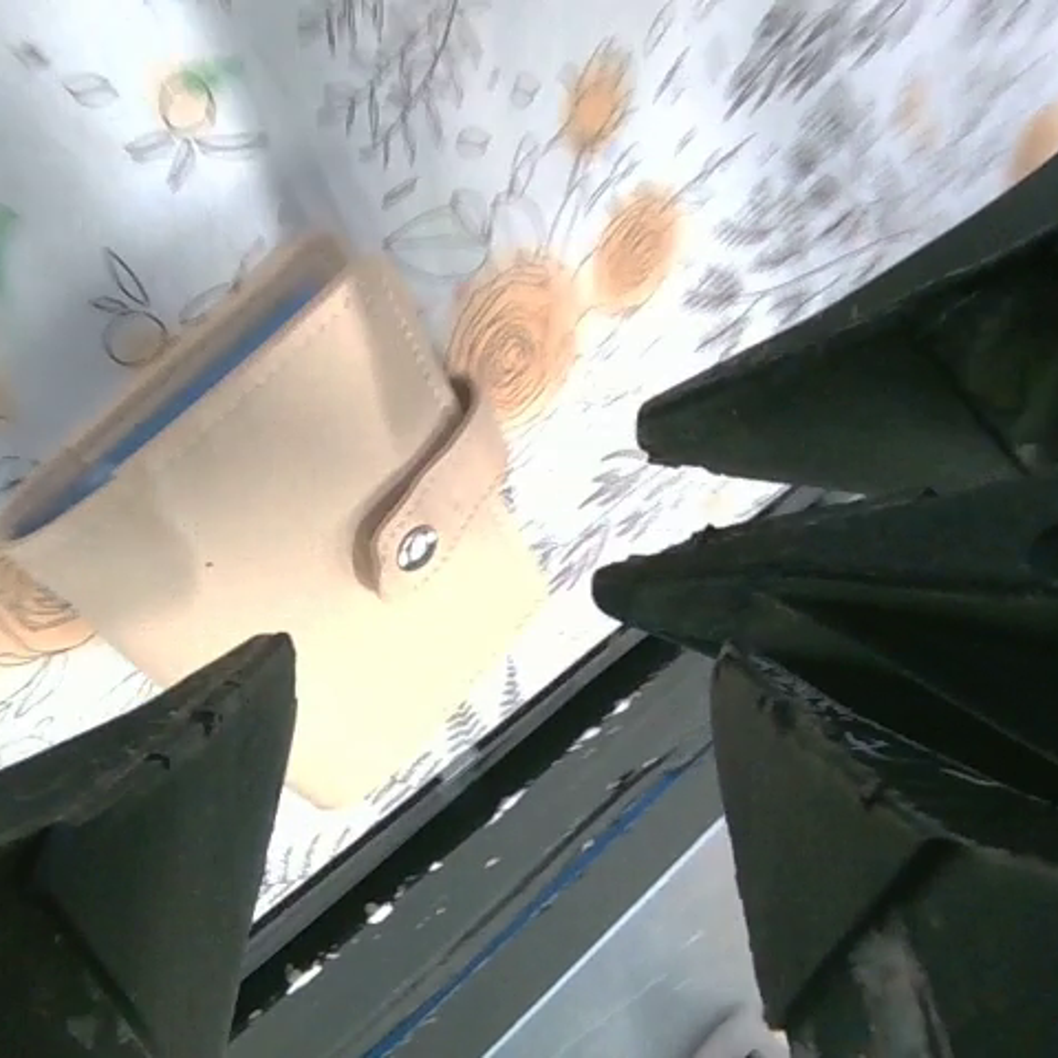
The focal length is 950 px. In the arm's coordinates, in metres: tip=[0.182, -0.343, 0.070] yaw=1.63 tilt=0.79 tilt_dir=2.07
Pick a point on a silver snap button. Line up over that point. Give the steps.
Silver snap button: pixel (424, 541)
Going straight down, the gripper lands at: (328, 539)
Gap right in the image ≈ 0.019 m
Gap up in the image ≈ -0.007 m
Image right, in the arm's axes = (cos(yaw), sin(yaw)) = (cos(1.63), sin(1.63)) = (-0.059, 0.998)
Image up, in the arm's axes = (-sin(yaw), cos(yaw)) = (-0.998, -0.059)
Move = gap right × image right + gap up × image up = 0.019 × (-0.059, 0.998) + (-0.007) × (-0.998, -0.059) = (0.006, 0.019) m
Goal = tip + move = (0.182, -0.343) + (0.006, 0.019) = (0.188, -0.324) m
Distance to move = √(0.006² + 0.019²) = 0.01992 m
Lined up to begin with (within 0.02 m)? 0.01992 < 0.02, so yes
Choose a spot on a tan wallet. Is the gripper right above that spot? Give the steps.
Tan wallet: pixel (300, 516)
Going straight down, the gripper lands at: (328, 539)
Gap right in the image ≈ -0.005 m
Gap up in the image ≈ 0.006 m
Image right, in the arm's axes = (cos(yaw), sin(yaw)) = (cos(1.63), sin(1.63)) = (-0.059, 0.998)
Image up, in the arm's axes = (-sin(yaw), cos(yaw)) = (-0.998, -0.059)
Move = gap right × image right + gap up × image up = -0.005 × (-0.059, 0.998) + 0.006 × (-0.998, -0.059) = (-0.006, -0.005) m
Goal = tip + move = (0.182, -0.343) + (-0.006, -0.005) = (0.176, -0.348) m
Distance to move = √((-0.006)² + (-0.005)²) = 0.008 m
Lined up (within 0.02 m)? 0.008 < 0.02, so yes
